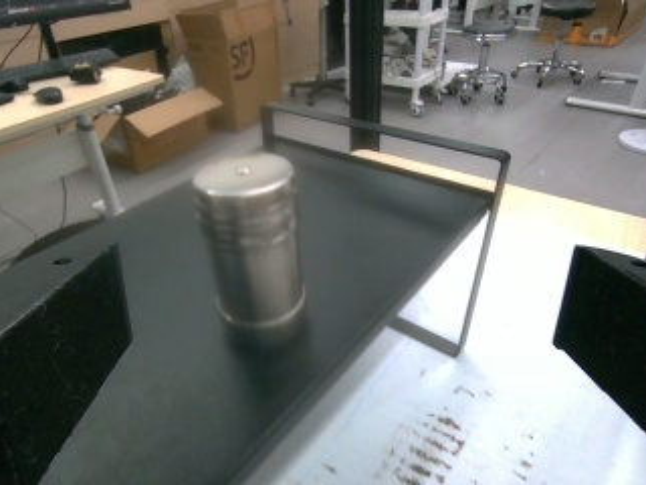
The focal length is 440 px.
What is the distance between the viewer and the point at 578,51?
3.752 metres

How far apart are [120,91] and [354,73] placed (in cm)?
70.9

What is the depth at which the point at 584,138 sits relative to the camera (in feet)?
7.644

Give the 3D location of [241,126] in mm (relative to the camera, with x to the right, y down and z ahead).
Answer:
(-494, -697, 2612)

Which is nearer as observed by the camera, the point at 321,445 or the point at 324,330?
the point at 324,330

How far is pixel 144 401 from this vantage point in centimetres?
17.8

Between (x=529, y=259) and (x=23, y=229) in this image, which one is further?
(x=23, y=229)

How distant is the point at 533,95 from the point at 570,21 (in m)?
0.918

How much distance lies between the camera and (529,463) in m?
0.305

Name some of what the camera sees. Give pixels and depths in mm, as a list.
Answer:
- cardboard box [247, 53]: 2535 mm

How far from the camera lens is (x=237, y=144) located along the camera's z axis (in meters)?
2.469

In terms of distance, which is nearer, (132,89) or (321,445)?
(321,445)

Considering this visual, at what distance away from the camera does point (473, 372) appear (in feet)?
1.206

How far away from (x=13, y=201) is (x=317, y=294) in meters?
2.379

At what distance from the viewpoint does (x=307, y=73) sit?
3.329 meters

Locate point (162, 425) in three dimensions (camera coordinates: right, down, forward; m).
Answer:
(-0.064, 0.072, 0.170)

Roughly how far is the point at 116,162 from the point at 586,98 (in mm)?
2857

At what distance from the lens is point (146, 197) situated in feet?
6.564
